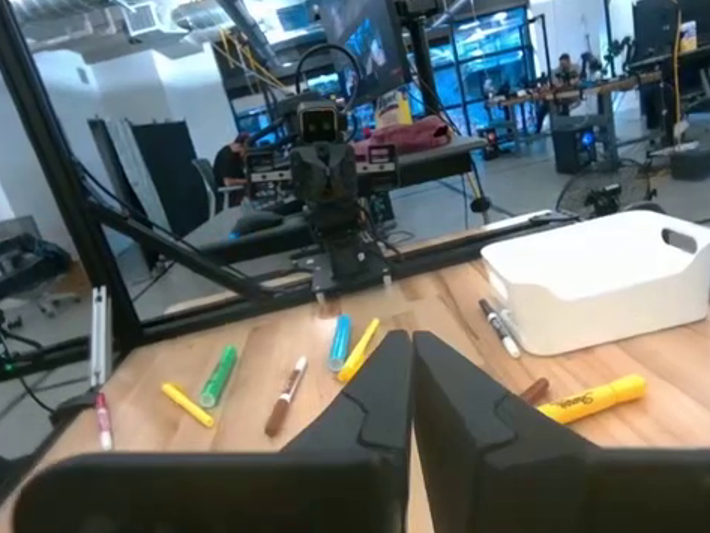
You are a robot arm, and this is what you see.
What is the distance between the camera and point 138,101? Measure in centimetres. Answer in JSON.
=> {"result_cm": 479.8}
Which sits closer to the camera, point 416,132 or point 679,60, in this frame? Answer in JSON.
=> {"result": "point 416,132"}
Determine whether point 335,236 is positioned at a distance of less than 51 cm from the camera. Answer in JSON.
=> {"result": false}
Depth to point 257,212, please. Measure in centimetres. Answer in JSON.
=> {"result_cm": 115.0}
